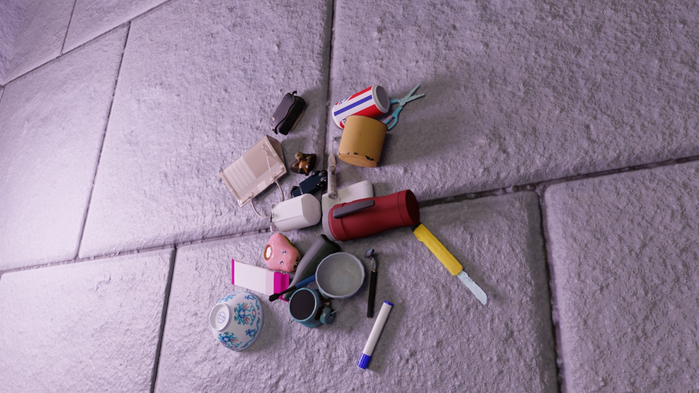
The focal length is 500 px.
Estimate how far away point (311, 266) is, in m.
1.116
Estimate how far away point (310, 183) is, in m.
1.213
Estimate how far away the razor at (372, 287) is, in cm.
106.7
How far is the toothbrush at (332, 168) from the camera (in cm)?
121.1
